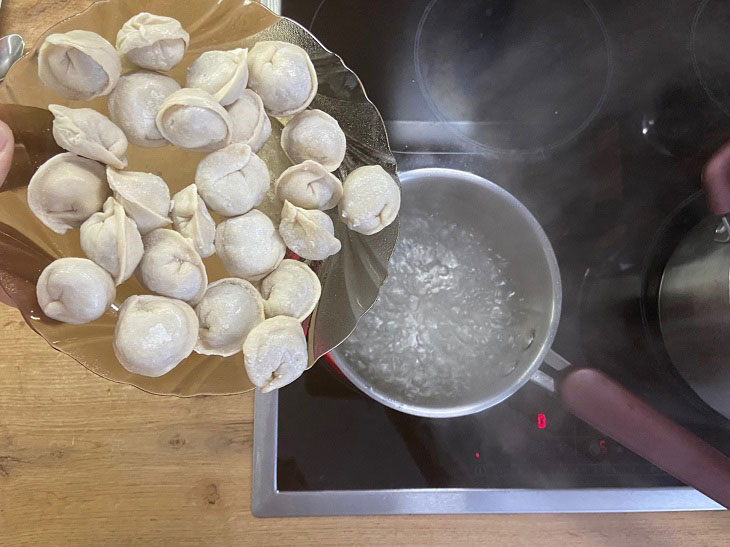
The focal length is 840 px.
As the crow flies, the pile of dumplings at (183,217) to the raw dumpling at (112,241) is 0.04 metres.
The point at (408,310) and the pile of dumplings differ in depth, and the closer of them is the pile of dumplings.
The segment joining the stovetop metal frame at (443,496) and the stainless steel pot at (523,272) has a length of 0.17 metres.
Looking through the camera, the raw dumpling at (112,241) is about 0.45 metres away.
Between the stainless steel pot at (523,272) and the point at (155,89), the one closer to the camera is the point at (155,89).
